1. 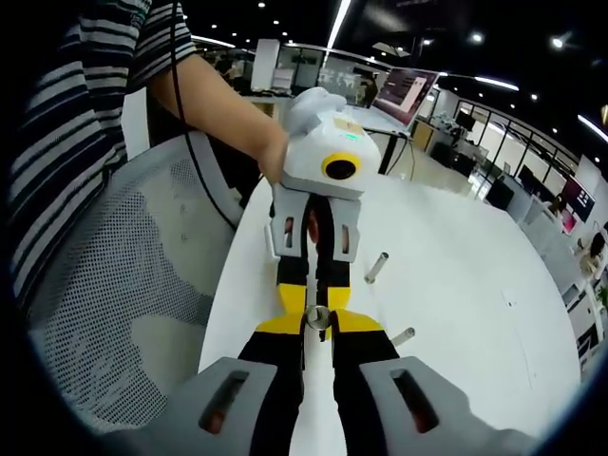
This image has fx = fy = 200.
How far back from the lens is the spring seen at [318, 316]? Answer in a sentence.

It's 11.9cm away.

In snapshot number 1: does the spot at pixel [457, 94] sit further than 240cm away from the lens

Yes

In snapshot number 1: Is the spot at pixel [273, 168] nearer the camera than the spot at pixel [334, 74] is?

Yes

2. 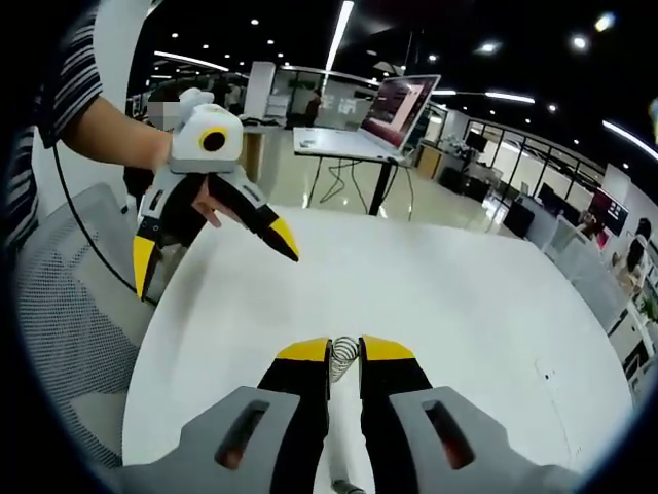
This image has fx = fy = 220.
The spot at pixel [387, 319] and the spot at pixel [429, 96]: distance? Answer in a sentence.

I get 48.9cm.

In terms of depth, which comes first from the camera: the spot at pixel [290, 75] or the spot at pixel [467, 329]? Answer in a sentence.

The spot at pixel [467, 329] is nearer the lens.

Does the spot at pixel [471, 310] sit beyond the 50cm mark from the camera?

No

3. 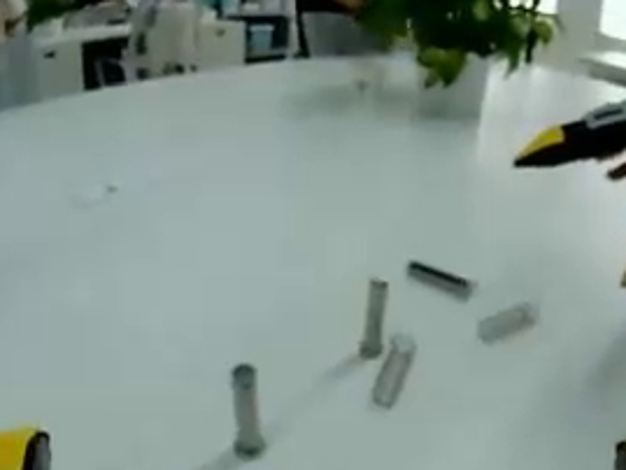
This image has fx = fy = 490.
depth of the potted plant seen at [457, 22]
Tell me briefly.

Roughly 79.5cm.

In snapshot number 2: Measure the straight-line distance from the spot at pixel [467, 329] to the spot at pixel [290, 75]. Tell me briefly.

Around 634.9cm, point to point.

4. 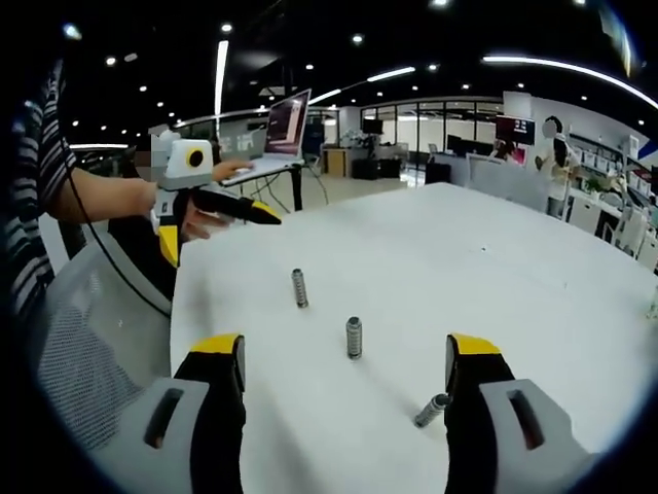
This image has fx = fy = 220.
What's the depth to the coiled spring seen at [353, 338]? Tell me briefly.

Approximately 20.1cm.

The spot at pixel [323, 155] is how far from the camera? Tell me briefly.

Depth: 535.8cm.

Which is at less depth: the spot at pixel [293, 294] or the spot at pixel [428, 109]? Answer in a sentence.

That would be the spot at pixel [293, 294].

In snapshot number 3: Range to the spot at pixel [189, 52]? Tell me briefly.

277.3cm.

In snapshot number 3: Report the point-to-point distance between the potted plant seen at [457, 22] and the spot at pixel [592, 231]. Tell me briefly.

Roughly 49.3cm.

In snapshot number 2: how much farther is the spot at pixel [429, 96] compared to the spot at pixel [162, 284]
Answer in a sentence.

The spot at pixel [429, 96] is farther by 16.1cm.

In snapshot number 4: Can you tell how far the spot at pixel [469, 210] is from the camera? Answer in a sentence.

It's roughly 65.7cm from the lens.

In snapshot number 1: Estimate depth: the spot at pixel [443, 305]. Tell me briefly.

About 26.7cm from the camera.

